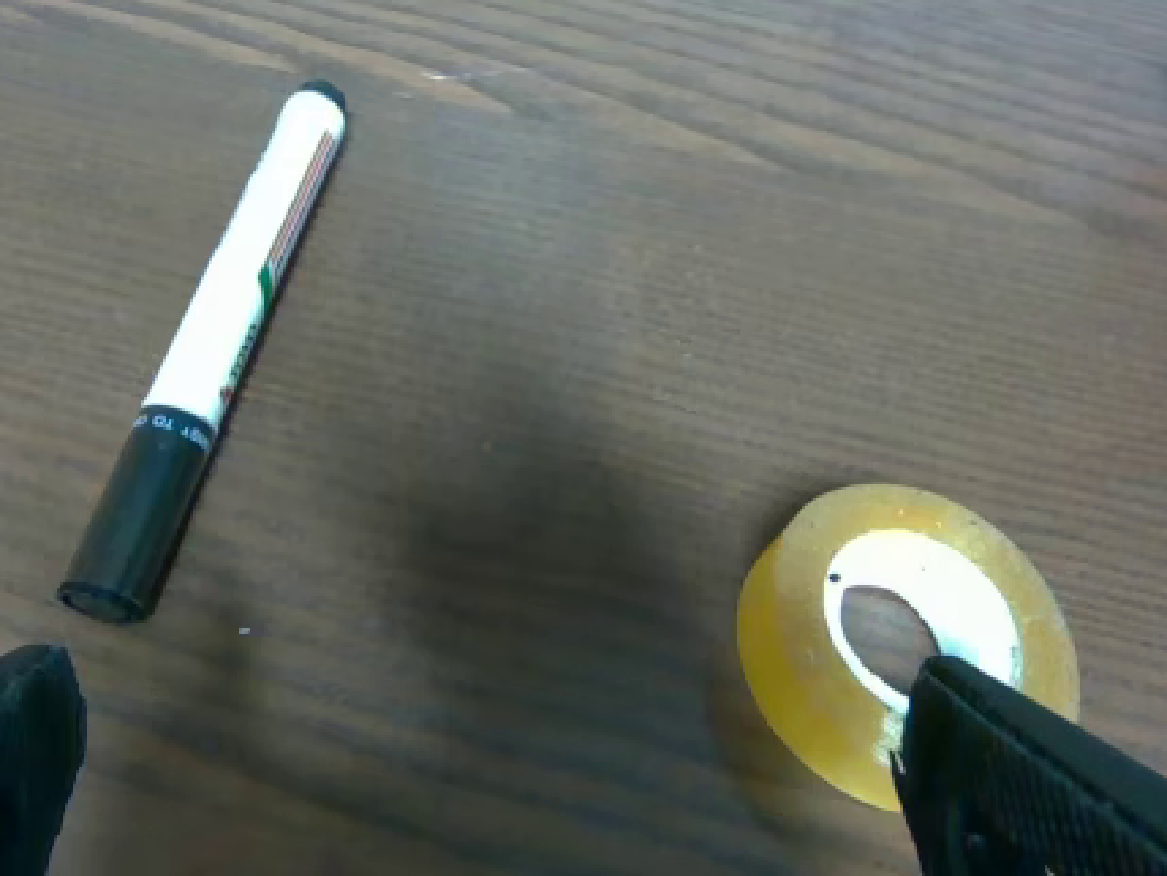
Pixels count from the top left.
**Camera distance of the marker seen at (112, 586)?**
15.4 centimeters.

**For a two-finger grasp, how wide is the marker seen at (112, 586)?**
1.5 centimeters.

